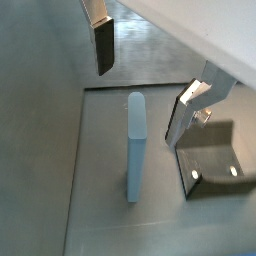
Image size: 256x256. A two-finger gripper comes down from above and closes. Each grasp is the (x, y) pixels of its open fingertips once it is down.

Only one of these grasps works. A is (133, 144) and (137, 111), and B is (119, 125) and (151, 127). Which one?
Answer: B

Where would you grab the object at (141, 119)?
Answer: [[118, 136], [152, 133]]

